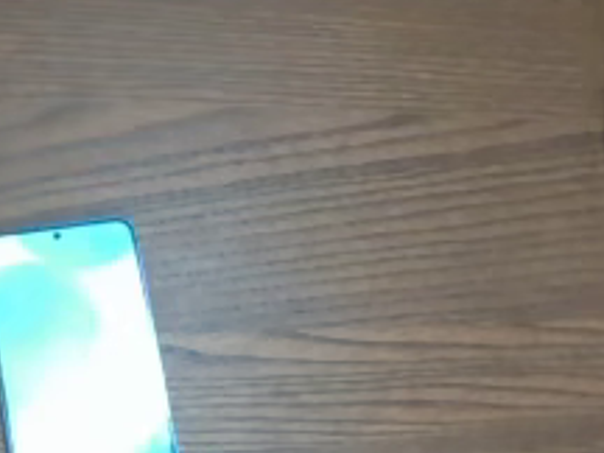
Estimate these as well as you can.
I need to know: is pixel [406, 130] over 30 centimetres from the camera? Yes.
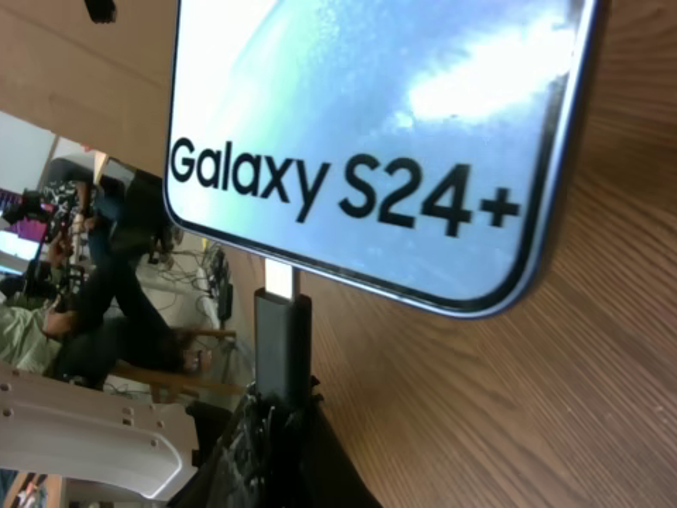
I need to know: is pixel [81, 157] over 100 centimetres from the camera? Yes.
